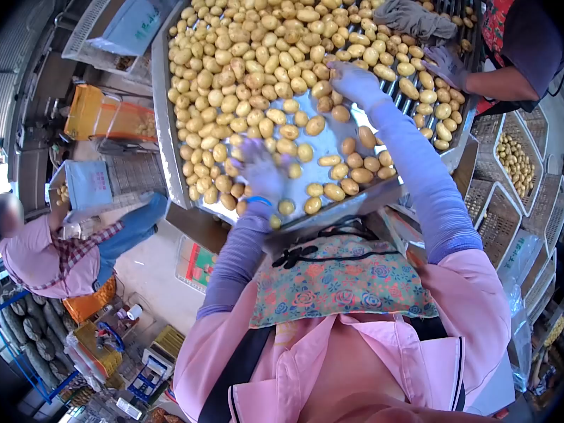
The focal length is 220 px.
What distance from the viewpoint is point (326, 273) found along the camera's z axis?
0.894ft

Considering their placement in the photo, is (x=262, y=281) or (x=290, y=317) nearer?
(x=290, y=317)

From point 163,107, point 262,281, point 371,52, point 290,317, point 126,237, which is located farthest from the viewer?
point 126,237

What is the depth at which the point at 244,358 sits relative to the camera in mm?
193

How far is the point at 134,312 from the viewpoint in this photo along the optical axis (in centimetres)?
177.7

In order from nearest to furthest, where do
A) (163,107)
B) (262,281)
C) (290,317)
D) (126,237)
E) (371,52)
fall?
1. (290,317)
2. (262,281)
3. (371,52)
4. (163,107)
5. (126,237)

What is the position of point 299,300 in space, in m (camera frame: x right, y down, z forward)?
(0.021, 0.107, 0.243)

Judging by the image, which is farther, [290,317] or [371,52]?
[371,52]

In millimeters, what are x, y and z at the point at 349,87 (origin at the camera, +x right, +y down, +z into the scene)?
(129, -235, 349)

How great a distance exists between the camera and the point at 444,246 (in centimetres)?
22.8

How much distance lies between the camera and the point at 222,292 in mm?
350

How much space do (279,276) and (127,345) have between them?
311.8 centimetres

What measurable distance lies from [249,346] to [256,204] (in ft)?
1.026

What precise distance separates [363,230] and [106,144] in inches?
45.74

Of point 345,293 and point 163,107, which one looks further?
point 163,107

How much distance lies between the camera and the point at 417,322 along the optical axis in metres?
0.174

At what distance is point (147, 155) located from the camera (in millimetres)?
1323

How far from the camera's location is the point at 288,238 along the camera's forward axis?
546 mm

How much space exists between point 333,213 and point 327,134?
201 mm

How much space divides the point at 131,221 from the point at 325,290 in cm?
134.1

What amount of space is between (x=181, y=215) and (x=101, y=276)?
23.71 inches

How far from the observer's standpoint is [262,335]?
0.711 ft

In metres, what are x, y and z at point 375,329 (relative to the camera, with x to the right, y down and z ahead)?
(0.093, 0.117, 0.178)
